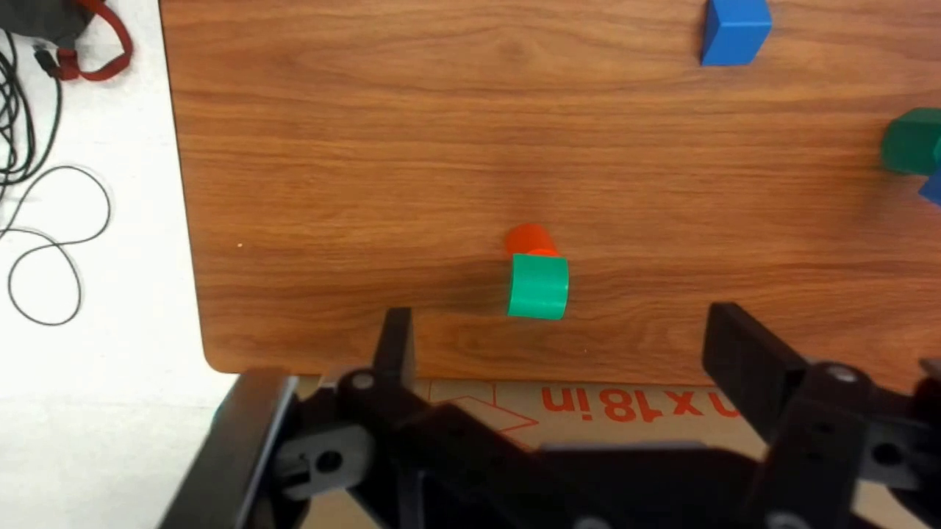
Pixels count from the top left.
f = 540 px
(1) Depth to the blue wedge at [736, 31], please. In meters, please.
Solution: 0.300 m
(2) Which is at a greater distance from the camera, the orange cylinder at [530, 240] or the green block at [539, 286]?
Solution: the orange cylinder
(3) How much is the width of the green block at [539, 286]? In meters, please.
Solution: 0.029 m
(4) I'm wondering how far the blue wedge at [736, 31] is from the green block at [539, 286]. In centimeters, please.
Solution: 18.2 cm
